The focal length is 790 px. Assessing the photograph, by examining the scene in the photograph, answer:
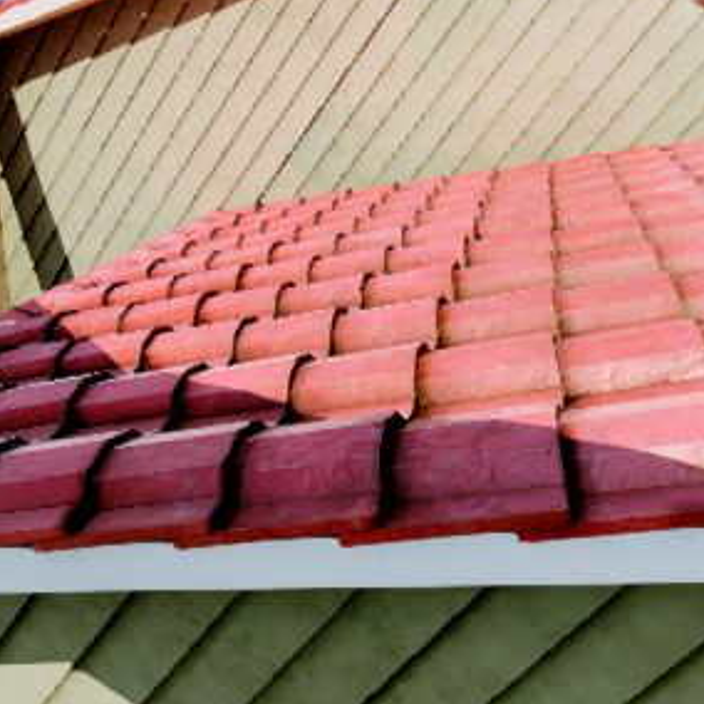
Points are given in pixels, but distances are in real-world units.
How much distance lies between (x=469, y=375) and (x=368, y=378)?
0.32 meters

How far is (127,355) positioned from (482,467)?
1.91m

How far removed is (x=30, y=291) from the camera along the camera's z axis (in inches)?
320

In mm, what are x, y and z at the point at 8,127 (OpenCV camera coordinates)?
(-3331, -2192, 7528)

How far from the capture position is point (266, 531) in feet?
6.45

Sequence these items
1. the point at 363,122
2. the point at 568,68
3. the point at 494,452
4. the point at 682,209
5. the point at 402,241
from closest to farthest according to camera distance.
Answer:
the point at 494,452 < the point at 682,209 < the point at 402,241 < the point at 568,68 < the point at 363,122

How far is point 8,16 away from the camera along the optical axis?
22.4ft

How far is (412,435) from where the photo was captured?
2080mm

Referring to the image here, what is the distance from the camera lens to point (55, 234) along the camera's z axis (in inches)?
309

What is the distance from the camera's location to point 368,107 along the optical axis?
6705 mm

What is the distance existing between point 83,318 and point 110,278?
3.77 feet

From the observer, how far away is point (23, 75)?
7.31m

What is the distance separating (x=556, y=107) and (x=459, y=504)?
17.3 ft

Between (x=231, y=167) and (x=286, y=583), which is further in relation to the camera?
(x=231, y=167)

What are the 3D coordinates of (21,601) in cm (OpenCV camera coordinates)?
(-108, 80, 266)

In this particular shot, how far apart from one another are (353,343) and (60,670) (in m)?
1.50

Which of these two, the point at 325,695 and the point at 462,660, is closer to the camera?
the point at 462,660

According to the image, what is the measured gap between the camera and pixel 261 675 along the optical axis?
2534 mm

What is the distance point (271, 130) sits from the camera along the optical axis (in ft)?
22.8

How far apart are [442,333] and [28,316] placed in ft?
8.82

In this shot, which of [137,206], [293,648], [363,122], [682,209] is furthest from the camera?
[137,206]

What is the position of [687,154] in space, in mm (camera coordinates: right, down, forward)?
(2386, -1417, 5549)
